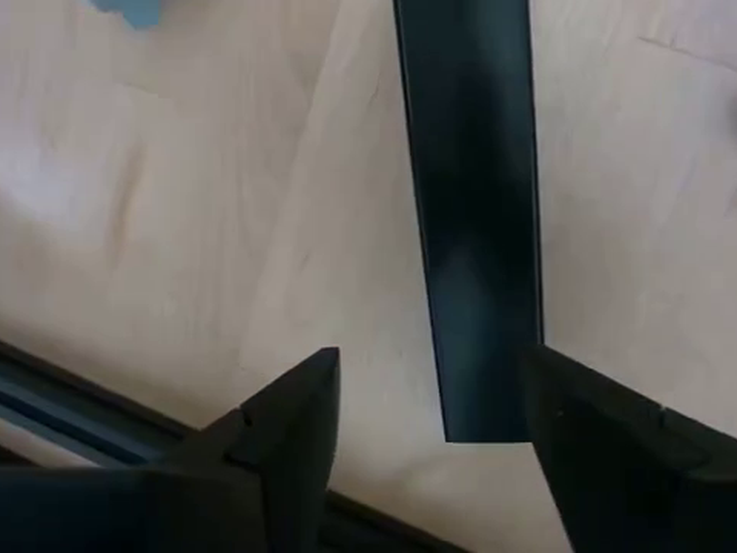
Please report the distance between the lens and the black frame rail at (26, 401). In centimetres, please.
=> 20.7 cm
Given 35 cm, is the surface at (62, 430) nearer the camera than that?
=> Yes
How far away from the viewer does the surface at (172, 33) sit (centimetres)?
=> 18.3 cm
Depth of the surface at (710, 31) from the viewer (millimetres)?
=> 145 mm
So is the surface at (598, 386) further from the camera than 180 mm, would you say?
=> No
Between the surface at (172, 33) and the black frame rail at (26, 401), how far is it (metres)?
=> 0.159 m
